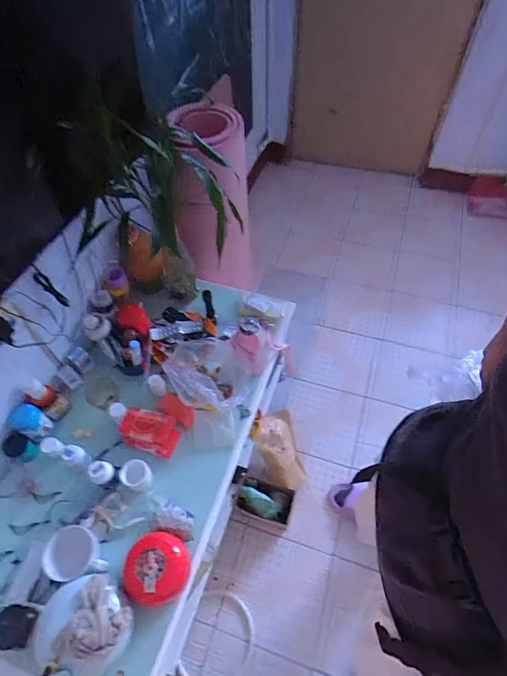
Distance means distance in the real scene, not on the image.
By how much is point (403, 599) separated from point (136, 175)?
94.1cm

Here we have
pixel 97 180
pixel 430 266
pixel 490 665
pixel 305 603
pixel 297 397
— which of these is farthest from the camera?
pixel 430 266

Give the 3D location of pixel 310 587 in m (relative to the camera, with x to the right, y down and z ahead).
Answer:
(0.175, 0.769, 1.196)

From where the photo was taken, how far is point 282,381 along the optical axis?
5.209 ft

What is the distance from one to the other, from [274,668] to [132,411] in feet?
2.68

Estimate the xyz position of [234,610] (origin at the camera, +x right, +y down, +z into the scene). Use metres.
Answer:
(-0.056, 0.824, 1.175)

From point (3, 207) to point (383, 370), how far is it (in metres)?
1.42

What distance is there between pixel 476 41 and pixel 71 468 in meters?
2.06

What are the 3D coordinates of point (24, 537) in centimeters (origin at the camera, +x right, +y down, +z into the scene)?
(-53.8, 46.9, 91.2)

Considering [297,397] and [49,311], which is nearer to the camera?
[49,311]

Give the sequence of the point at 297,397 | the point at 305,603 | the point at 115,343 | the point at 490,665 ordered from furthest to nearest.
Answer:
the point at 297,397 → the point at 305,603 → the point at 115,343 → the point at 490,665

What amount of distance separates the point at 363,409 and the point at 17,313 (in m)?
1.21

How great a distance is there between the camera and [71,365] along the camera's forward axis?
108.2cm

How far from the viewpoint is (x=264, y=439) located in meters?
1.31

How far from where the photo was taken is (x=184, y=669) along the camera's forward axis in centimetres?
105.5

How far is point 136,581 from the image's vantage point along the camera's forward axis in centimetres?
79.3

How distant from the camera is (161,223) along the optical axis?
3.498 ft

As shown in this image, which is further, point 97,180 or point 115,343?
point 115,343

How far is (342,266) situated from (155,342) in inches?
40.51

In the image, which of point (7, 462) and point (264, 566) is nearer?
point (7, 462)

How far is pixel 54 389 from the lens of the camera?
1.03 meters

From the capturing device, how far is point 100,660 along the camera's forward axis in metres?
0.70

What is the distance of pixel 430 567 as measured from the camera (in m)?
0.38
